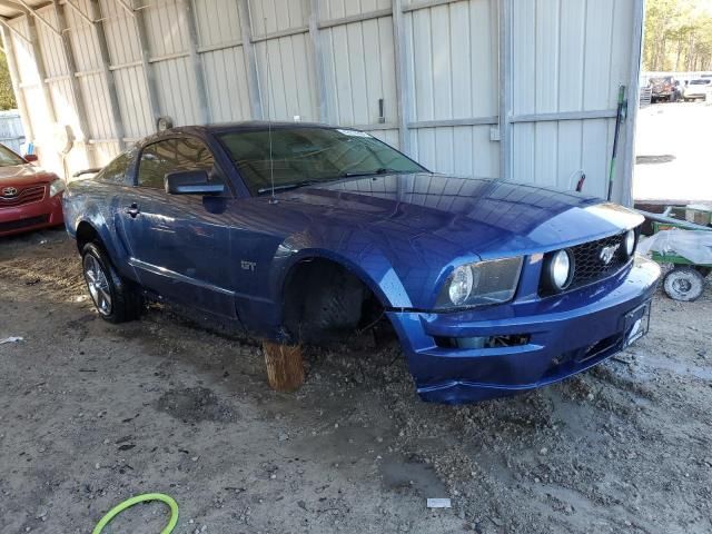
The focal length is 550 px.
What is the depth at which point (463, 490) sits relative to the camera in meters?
2.34

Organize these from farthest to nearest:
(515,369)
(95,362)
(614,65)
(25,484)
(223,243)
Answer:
1. (614,65)
2. (95,362)
3. (223,243)
4. (25,484)
5. (515,369)

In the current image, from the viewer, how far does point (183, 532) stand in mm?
2211

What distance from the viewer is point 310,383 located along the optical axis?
11.1 ft

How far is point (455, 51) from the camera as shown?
6.34 metres

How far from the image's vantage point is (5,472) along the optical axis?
270 centimetres

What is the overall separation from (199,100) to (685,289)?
26.1ft

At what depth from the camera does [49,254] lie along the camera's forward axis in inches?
304

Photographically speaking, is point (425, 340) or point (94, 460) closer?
point (425, 340)

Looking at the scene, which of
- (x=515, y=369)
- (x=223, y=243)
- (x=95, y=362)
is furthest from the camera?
(x=95, y=362)

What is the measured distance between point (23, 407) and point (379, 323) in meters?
2.25

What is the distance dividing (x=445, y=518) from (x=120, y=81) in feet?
37.5

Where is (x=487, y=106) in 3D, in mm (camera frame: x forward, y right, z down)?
(6270, 1491, -1818)

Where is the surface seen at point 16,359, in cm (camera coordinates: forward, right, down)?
(411, -252, 69)

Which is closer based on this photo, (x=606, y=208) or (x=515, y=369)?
(x=515, y=369)

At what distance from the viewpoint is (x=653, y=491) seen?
2.26m

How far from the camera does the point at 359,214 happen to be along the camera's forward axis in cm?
262

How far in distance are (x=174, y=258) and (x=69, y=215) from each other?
1.94 metres

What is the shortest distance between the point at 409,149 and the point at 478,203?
14.8 ft

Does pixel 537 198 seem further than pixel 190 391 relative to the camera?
No

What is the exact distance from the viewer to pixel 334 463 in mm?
2607

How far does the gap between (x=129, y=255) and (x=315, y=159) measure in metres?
1.66

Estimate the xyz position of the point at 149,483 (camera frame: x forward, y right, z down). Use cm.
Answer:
(254, -94, 99)
